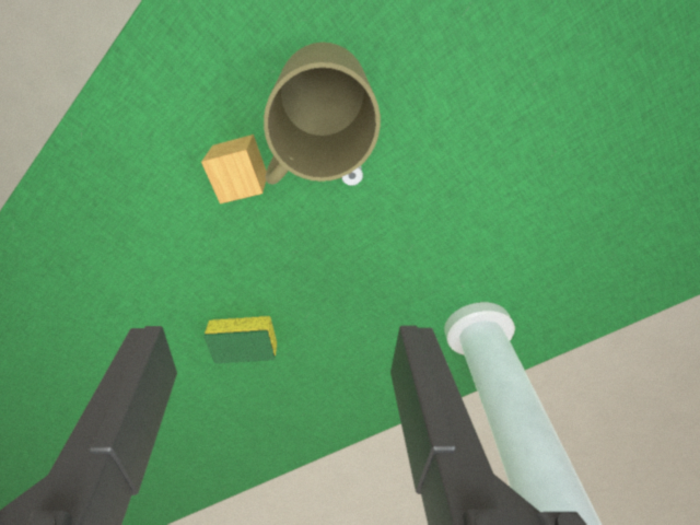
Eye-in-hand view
closer to camera (the mug at (321, 115) vs the sponge at (241, 339)) - The mug.
lens-to-spot at pixel (334, 128) distance - 393mm.
the gear at (353, 176) depth value - 415mm.
estimated depth of the block at (235, 168) - 367mm.
which nearer the spot at pixel (687, 433) vs the spot at pixel (226, 14) - The spot at pixel (226, 14).
